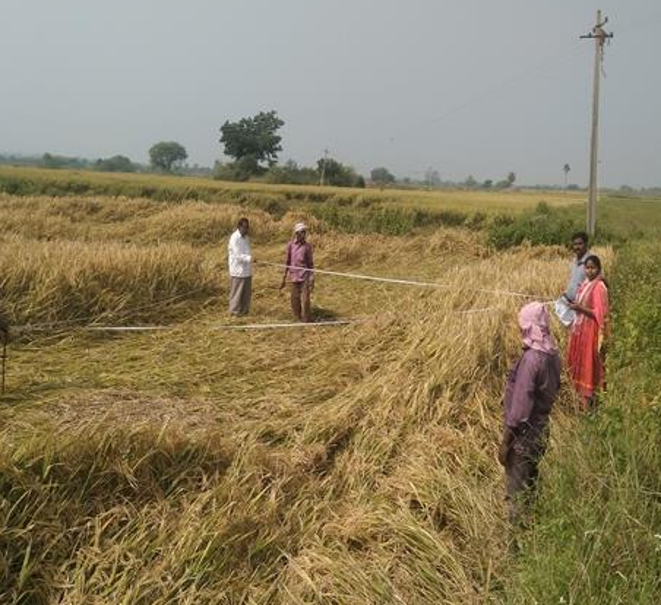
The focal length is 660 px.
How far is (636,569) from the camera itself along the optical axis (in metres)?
2.63

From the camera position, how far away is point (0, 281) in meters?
7.76

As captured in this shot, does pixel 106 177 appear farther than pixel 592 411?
Yes

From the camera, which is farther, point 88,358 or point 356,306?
point 356,306

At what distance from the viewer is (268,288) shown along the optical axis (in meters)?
11.2

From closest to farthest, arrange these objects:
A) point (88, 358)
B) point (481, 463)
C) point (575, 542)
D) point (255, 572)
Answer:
point (575, 542) < point (255, 572) < point (481, 463) < point (88, 358)

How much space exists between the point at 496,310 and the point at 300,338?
2.46 meters

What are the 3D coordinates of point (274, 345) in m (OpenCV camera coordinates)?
(-0.63, 0.48, 7.47)

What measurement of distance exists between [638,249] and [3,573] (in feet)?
42.8

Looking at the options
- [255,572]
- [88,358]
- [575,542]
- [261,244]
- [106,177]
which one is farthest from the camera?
[106,177]

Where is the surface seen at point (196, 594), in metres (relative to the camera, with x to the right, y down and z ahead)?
(-0.62, 1.34, 3.10)

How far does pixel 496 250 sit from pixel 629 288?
1127 centimetres

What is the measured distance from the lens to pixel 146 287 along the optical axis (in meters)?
9.20

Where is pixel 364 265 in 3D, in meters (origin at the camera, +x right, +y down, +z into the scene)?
(0.83, -0.91, 15.91)

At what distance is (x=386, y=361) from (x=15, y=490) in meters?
3.74

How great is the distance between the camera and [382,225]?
22.0 m

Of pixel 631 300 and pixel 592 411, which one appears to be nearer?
pixel 592 411

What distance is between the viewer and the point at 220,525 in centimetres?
340

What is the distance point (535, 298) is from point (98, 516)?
19.0 feet

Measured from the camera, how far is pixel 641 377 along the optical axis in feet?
14.5

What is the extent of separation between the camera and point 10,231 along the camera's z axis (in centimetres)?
1522

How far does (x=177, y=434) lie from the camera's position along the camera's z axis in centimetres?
402

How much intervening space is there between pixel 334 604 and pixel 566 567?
1042mm
